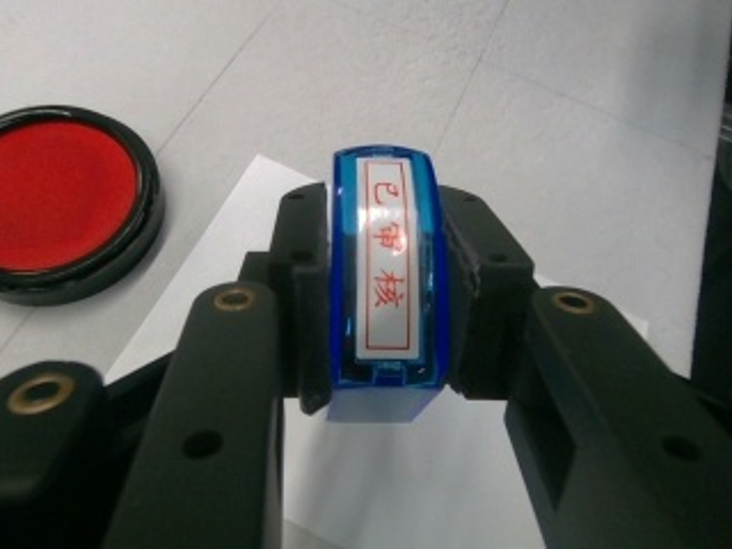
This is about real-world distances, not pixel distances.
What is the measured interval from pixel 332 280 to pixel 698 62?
0.246 m

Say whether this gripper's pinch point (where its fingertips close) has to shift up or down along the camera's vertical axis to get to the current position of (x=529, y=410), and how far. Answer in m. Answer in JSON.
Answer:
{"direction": "down", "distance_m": 0.026}

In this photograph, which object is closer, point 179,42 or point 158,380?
point 158,380

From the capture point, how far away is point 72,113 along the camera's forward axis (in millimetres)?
162

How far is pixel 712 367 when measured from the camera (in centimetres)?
18.1

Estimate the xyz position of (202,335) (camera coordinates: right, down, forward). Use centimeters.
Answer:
(-2.3, 0.8, 6.8)

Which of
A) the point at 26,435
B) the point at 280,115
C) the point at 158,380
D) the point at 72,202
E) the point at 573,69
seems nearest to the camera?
the point at 26,435

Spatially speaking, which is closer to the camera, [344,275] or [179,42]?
[344,275]

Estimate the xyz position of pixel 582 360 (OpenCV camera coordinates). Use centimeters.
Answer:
(2.8, 1.1, 6.5)

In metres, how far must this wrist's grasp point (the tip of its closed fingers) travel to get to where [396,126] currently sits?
0.105

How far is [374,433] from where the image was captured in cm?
14.6

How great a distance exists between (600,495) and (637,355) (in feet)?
0.065

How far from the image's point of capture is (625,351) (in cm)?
6.8

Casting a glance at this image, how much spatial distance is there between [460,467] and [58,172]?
0.155 metres

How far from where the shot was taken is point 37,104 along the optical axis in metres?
0.178

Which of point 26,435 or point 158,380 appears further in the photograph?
point 158,380

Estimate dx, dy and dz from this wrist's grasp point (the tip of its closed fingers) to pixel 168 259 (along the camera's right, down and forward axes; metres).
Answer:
(-0.065, 0.000, 0.052)

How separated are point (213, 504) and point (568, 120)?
8.32 inches

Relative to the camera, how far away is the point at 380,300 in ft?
0.267

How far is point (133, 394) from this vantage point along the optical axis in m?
0.071

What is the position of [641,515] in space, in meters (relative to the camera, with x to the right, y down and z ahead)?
(0.027, 0.024, 0.050)

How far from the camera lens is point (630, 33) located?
0.791 ft

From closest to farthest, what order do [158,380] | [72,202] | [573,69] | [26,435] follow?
[26,435], [158,380], [72,202], [573,69]

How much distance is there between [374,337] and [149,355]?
0.093 metres

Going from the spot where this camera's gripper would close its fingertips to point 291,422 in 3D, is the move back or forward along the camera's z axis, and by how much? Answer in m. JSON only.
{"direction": "forward", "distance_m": 0.037}

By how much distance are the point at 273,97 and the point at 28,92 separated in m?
0.092

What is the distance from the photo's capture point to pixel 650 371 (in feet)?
0.211
